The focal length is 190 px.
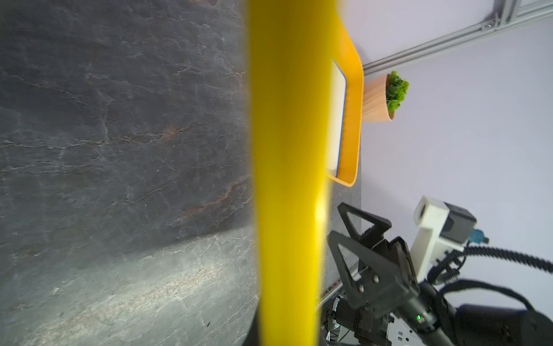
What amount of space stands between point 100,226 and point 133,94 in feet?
0.443

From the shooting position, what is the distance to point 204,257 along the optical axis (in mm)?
275

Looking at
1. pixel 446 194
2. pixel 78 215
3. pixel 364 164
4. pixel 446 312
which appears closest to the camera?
pixel 78 215

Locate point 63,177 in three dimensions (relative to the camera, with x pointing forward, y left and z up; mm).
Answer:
(177, 197, -6)

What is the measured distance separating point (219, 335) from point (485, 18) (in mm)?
995

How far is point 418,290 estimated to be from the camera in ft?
0.658

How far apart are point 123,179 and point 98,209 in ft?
0.113

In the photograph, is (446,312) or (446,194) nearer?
(446,312)

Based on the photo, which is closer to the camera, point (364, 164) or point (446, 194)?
point (446, 194)

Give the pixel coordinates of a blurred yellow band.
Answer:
(286, 179)

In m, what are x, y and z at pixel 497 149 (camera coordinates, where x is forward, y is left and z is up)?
(0.578, -0.653, 0.060)

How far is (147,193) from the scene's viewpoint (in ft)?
0.739

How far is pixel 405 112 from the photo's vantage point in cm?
72.3

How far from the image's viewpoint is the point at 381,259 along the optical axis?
19.5 centimetres

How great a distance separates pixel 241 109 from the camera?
12.86 inches

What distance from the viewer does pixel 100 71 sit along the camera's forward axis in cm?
19.6

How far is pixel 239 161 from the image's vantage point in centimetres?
32.3

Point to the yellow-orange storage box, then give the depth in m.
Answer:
(354, 119), 0.533 m

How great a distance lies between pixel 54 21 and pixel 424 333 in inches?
18.09
